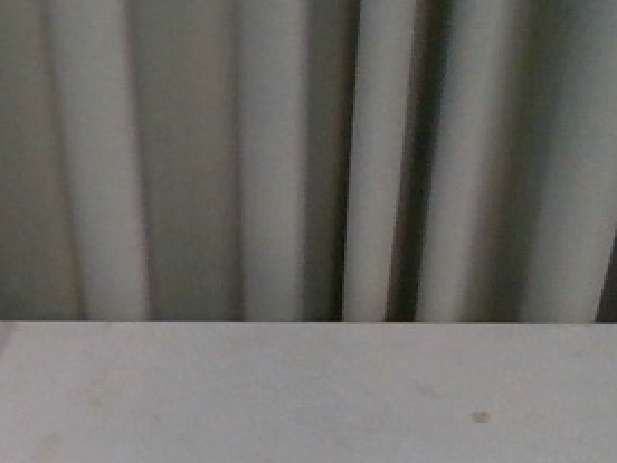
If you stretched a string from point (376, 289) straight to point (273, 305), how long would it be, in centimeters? Approximately 7 centimeters.
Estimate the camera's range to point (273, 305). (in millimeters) Estimated at 577 millimeters.
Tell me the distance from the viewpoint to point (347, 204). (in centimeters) Roughly 57 centimeters from the viewpoint.
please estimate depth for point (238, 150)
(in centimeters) It's about 55 centimeters away.
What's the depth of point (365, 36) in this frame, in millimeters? 505 millimeters, roughly.
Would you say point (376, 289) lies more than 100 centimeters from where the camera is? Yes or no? no
